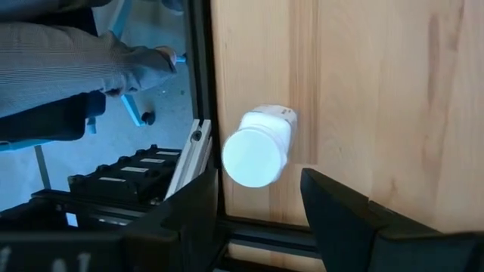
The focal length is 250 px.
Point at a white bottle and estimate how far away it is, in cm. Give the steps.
Position in the image: (258, 144)
Opposite edges: (230, 136), (287, 153)
Apparent size = √((287 − 230)² + (153 − 136)²) = 59 px
Actual size ≈ 3.7 cm
Distance = focal length × actual size / apparent size = 250 × 3.7 / 59 = 15.7 cm
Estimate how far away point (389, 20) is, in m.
0.183
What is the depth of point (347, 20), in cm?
19.2
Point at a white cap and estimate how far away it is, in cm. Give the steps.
Position in the image: (254, 159)
Opposite edges: (232, 135), (273, 181)
Apparent size = √((273 − 232)² + (181 − 135)²) = 62 px
Actual size ≈ 3.8 cm
Distance = focal length × actual size / apparent size = 250 × 3.8 / 62 = 15.3 cm
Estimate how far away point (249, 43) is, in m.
0.222
